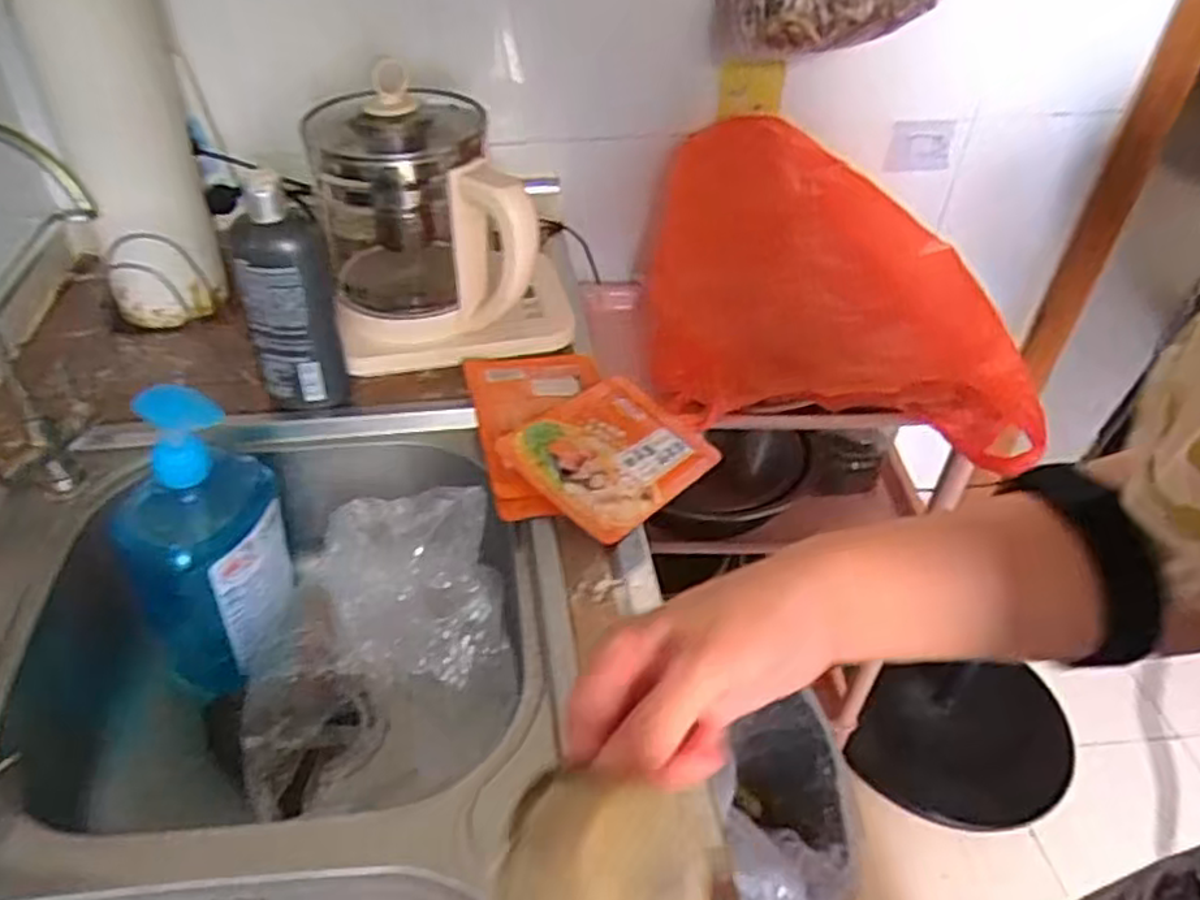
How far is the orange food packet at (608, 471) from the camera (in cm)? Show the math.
Opposite edges: (496, 450), (720, 458)
True span ~ 18.1 cm
Span in pixels = sqrt((720 - 496)**2 + (458 - 450)**2) = 224 px
Focal length ~ 830 px
Depth = focal length * true span / span in pixels = 830 * 18.1 / 224 = 67.1 cm
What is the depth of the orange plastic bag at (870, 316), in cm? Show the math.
Opposite edges: (647, 358), (1025, 361)
True span ~ 40.0 cm
Span in pixels = sqrt((1025 - 647)**2 + (361 - 358)**2) = 378 px
Depth = focal length * true span / span in pixels = 830 * 40.0 / 378 = 87.8 cm
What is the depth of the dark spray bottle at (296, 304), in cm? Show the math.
Opposite edges: (263, 168), (304, 411)
True span ~ 19.8 cm
Span in pixels = sqrt((304 - 263)**2 + (411 - 168)**2) = 246 px
Depth = focal length * true span / span in pixels = 830 * 19.8 / 246 = 66.8 cm
